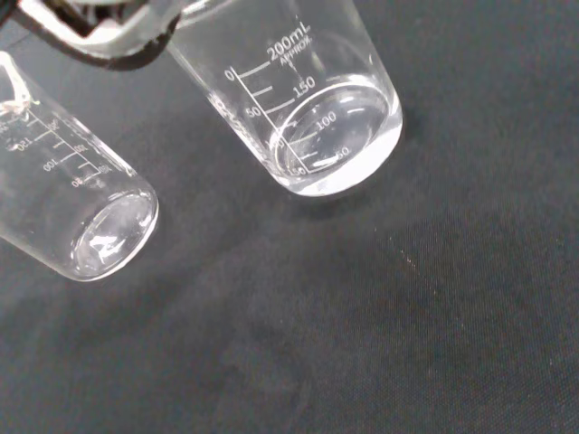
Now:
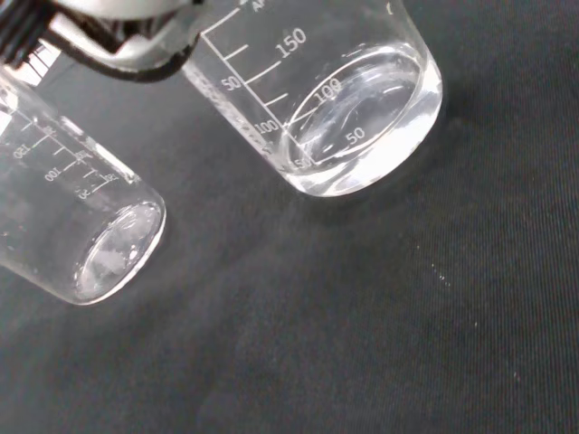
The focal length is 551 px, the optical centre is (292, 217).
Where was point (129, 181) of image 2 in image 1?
[130, 174]
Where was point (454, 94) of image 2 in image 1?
[409, 120]
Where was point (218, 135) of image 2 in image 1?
[200, 134]
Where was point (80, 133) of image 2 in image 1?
[88, 132]
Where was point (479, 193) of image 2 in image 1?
[433, 200]
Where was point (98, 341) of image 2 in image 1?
[107, 311]
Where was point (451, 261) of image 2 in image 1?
[415, 249]
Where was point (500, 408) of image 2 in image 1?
[453, 347]
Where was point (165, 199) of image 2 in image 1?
[155, 190]
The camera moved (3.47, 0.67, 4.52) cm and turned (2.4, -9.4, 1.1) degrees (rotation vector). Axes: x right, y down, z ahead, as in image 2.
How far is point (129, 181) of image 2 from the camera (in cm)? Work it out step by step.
In image 1: (130, 174)
Lens distortion: small
Without the rotation = (130, 174) rotated by (-2.4, 9.4, -1.1) degrees = (224, 200)
Disparity in x = 224 − 129 = 95 px
Pixels from centre = 224 − 292 = -68 px
Depth = (focal length × move right − pixels from centre × move ahead) / disparity = (551 × 3.47 − (-68) × 4.52) / 95 = (1911.97 − (-307.36)) / 95 = 2219.33 / 95 = 23.4 cm
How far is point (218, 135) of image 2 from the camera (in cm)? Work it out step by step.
In image 1: (200, 134)
Lens distortion: small
Without the rotation = (200, 134) rotated by (-2.4, 9.4, -1.1) degrees = (290, 159)
Disparity in x = 290 − 218 = 72 px
Pixels from centre = 290 − 292 = -2 px
Depth = (focal length × move right − pixels from centre × move ahead) / disparity = (551 × 3.47 − (-2) × 4.52) / 72 = (1911.97 − (-9.04)) / 72 = 1921.01 / 72 = 26.7 cm
